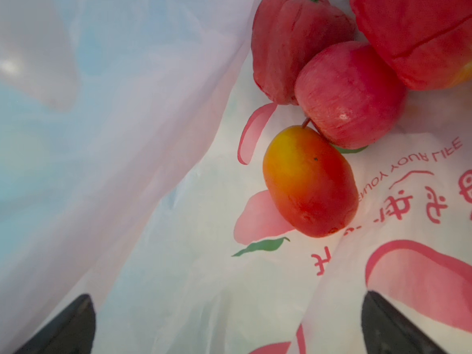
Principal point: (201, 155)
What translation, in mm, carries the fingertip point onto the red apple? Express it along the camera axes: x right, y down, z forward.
(66, -79, 48)
